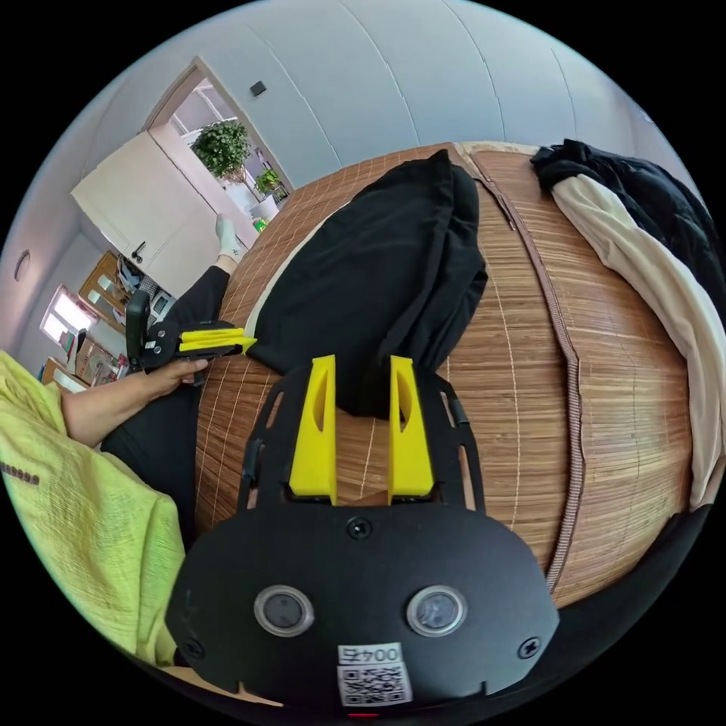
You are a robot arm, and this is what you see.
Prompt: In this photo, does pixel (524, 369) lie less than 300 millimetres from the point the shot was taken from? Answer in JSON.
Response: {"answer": true}

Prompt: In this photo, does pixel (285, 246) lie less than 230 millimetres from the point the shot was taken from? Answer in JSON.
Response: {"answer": false}

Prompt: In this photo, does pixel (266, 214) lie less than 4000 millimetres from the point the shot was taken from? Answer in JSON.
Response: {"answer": true}

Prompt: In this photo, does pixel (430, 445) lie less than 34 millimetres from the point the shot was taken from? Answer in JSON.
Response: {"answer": false}

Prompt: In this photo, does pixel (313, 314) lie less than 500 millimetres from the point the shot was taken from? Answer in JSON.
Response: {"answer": true}

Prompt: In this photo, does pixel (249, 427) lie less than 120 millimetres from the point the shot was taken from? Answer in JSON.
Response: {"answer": false}

